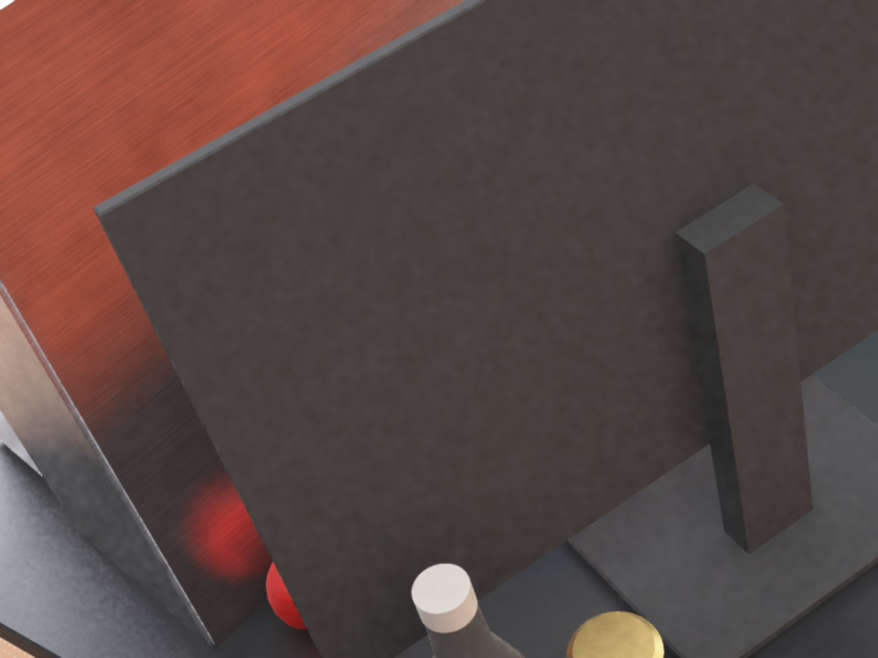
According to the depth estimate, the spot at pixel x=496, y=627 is 101.5 centimetres from the camera.
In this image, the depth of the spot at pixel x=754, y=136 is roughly 82.7 centimetres.
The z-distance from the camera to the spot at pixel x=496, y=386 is 82.0 centimetres.
